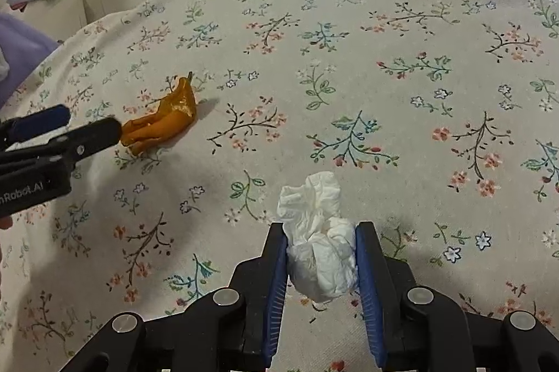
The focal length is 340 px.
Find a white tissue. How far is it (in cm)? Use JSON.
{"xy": [322, 265], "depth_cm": 10.6}
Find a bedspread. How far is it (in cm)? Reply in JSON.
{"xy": [505, 135], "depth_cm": 18.8}
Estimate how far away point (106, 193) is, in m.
0.209
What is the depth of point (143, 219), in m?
0.192
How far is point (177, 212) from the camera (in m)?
0.193
